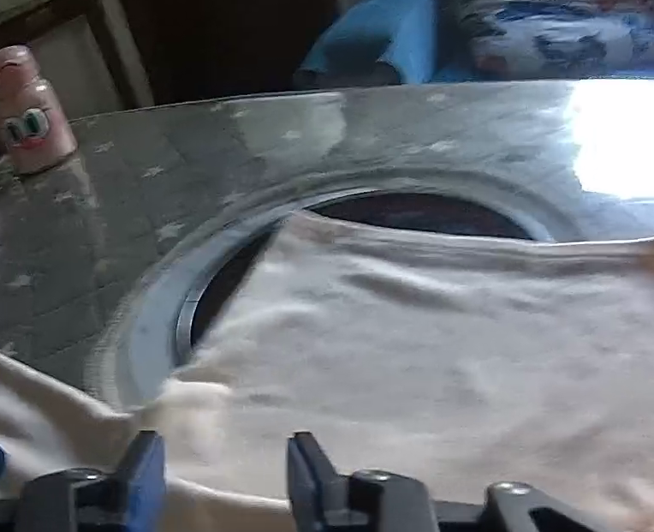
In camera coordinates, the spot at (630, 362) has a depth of 10.9 in.
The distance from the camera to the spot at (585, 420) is 10.2 in.
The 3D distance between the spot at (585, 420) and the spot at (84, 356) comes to 11.5 in.
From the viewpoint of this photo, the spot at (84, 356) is 14.8 in away.
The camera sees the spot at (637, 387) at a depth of 10.4 in.
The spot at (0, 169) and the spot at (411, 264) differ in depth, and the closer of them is the spot at (411, 264).
